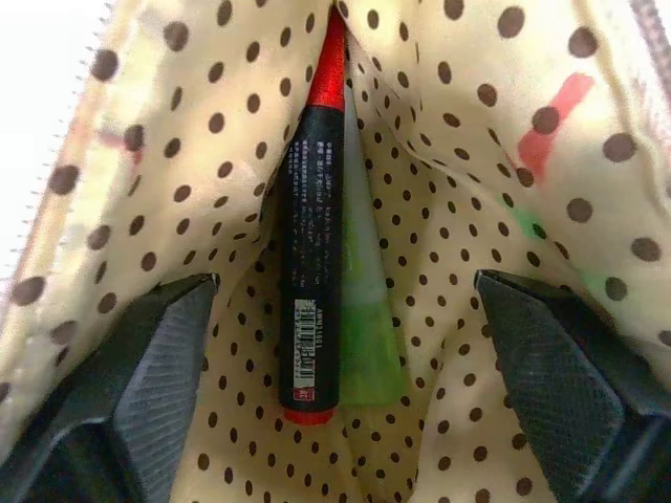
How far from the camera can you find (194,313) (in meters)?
0.082

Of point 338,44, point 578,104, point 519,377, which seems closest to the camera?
point 578,104

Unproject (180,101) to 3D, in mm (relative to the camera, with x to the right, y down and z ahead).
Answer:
(-23, -23, 64)

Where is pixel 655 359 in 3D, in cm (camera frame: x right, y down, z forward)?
(4.9, 1.6, 6.1)

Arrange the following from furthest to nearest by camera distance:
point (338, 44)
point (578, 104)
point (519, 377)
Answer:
point (338, 44) → point (519, 377) → point (578, 104)

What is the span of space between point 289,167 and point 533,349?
0.257 ft

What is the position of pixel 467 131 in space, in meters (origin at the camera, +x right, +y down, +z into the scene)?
(0.026, -0.023, 0.080)

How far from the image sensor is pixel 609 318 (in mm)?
67

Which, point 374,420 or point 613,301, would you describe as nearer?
point 613,301

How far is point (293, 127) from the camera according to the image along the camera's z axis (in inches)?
4.33

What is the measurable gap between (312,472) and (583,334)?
10.7cm

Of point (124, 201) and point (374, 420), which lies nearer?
point (124, 201)

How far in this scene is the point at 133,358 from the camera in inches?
2.45

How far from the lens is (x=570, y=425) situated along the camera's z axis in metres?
0.066

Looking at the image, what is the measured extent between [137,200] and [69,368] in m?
0.027

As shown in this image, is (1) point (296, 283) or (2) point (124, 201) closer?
(2) point (124, 201)

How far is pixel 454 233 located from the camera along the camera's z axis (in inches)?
4.84

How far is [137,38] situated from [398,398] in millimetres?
129

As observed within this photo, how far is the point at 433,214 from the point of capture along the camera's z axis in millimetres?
129

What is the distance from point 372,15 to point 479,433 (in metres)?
0.105

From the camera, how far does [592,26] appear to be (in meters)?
0.053

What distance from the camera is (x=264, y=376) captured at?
0.136 metres

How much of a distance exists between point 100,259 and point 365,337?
0.097 m
